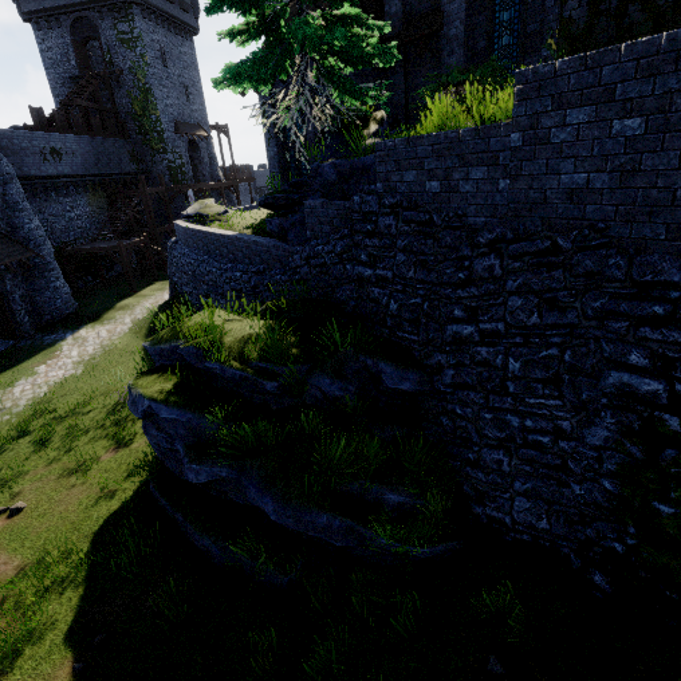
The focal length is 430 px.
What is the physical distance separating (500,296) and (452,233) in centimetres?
139

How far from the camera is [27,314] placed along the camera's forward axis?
2327cm

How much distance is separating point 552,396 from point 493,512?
90.2 inches

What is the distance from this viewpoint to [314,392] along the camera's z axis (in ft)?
27.0

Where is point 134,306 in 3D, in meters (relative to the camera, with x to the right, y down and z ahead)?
(-12.18, -2.01, 25.63)

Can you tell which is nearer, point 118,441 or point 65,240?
point 118,441

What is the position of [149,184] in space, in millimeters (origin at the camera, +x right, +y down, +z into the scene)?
(-17691, -14473, 40028)

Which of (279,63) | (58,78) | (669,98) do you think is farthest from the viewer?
(58,78)

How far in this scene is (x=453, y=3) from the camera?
13.9m

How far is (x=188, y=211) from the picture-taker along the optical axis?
23083 mm

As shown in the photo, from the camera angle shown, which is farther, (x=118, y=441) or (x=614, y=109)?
(x=118, y=441)

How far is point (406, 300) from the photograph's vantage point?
8.21 metres

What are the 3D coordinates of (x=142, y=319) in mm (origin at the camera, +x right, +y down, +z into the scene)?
(-10241, -1067, 22432)

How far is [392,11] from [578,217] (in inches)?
595

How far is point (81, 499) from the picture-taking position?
34.5 ft

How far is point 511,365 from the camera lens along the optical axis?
6511 mm

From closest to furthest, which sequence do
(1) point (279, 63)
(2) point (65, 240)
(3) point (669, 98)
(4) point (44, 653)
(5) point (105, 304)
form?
1. (3) point (669, 98)
2. (4) point (44, 653)
3. (1) point (279, 63)
4. (5) point (105, 304)
5. (2) point (65, 240)

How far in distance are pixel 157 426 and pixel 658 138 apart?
970 cm

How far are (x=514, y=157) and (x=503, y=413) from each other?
12.4 ft

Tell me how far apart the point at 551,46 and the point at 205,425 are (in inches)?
449

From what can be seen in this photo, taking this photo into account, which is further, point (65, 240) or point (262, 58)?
point (65, 240)

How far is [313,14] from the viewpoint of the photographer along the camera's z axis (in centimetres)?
1008

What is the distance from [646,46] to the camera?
14.5ft
